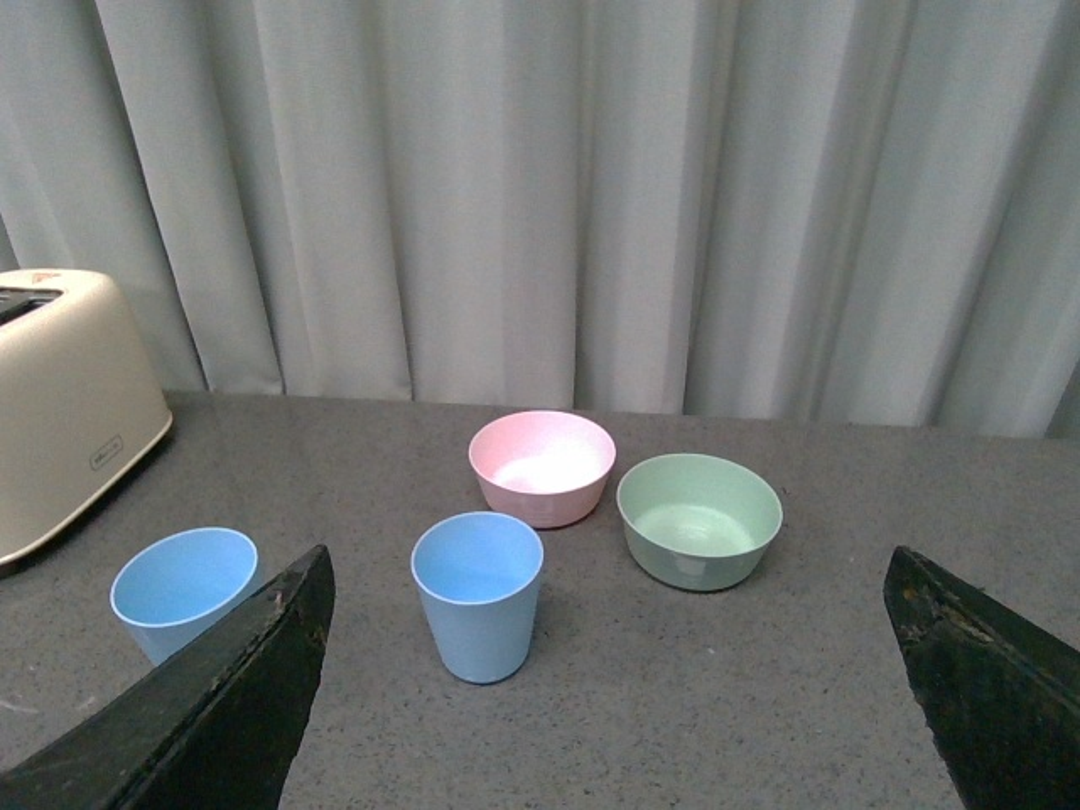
**Could you tell me the width of the green bowl located at column 702, row 518, in centimetres? Leave out the unit.**
11.5

**what length is the cup located at column 478, row 561
(in centimetres) Leave out the unit.**
10.1

**The cup located at column 478, row 561: how wide, in centimetres? Leave out the unit.**
6.3

**Depth of the pink bowl located at column 542, row 463 from the viewer, in centimetres? Leave out the unit.**
60.2

**please estimate depth for the green bowl located at column 702, row 518
(in centimetres) Leave out the unit.**
53.5

**So how far away from us is the cup located at column 478, row 561 in this picture, in centimetres? Leave out the unit.**
43.1

